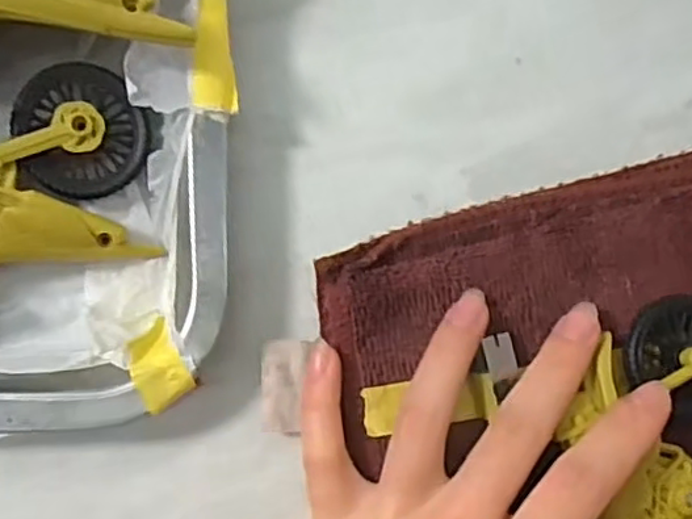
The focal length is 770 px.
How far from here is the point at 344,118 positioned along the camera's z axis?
10.33 inches

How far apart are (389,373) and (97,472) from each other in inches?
3.81

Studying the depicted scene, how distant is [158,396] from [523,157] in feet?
0.47

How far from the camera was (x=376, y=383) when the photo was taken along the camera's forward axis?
0.24m

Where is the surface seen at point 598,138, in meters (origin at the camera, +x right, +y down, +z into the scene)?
(0.086, -0.041, 0.268)

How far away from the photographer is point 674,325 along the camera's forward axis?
0.828 ft

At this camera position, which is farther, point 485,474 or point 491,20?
point 491,20

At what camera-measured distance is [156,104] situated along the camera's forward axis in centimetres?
22.8

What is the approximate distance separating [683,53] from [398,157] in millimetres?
109

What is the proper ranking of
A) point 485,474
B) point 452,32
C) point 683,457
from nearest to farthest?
1. point 485,474
2. point 683,457
3. point 452,32

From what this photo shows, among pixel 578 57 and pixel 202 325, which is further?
pixel 578 57

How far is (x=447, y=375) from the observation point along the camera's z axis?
0.751 ft

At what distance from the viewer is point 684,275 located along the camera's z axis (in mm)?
257

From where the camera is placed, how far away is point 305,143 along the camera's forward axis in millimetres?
259

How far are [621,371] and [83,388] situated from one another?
0.552ft

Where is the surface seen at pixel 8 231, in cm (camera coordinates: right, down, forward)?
(-9.9, -0.8, 22.6)

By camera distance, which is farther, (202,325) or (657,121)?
(657,121)

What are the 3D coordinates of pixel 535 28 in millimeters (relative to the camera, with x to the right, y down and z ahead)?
(65, -78, 272)

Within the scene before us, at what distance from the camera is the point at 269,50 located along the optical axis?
0.26 m

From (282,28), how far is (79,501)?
16.7 centimetres

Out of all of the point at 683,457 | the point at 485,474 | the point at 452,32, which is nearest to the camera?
the point at 485,474

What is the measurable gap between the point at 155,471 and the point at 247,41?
14.3cm

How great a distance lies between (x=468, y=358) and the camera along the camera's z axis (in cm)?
23.4
